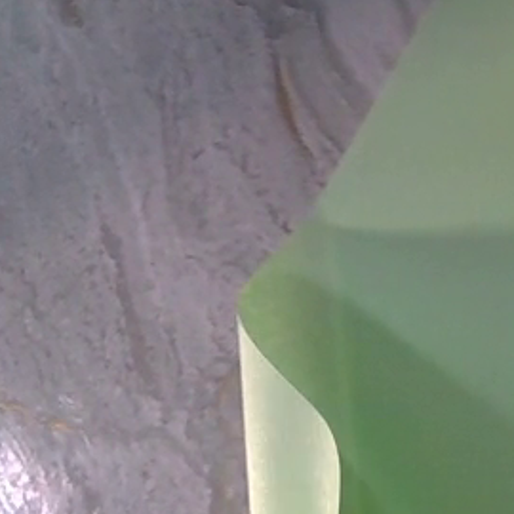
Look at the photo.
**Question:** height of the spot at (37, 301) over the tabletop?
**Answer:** 0.0 cm

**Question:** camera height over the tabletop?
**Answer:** 10.2 cm

